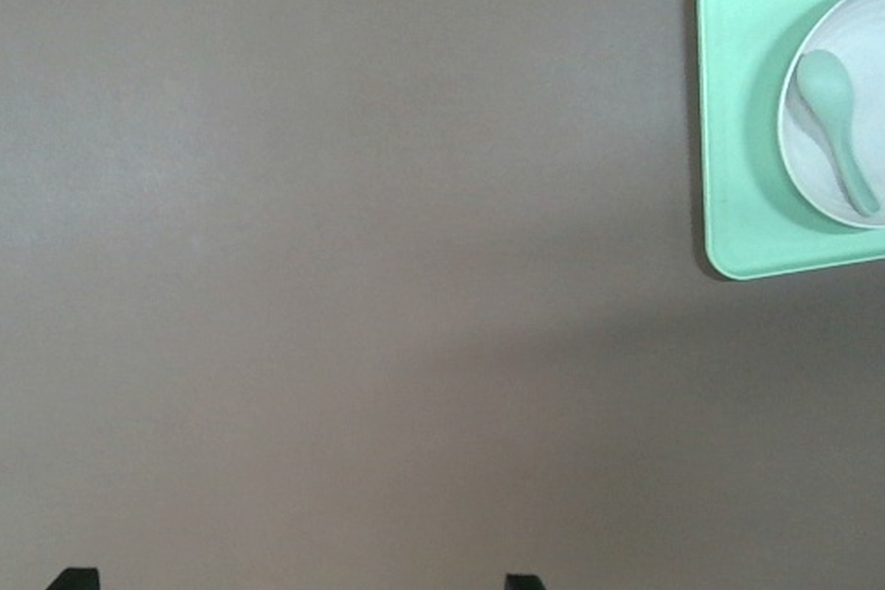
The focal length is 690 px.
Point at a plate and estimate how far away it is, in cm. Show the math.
Pixel: (859, 30)
Edge pixels: (840, 2), (840, 221)
Size in pixels = 221 - 2 = 219 px
Actual size ~ 17.2 cm
Depth = focal length * actual size / size in pixels = 690 * 17.2 / 219 = 54.2 cm
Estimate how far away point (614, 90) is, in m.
0.566
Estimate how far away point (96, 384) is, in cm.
61.6
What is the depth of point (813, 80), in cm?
54.3
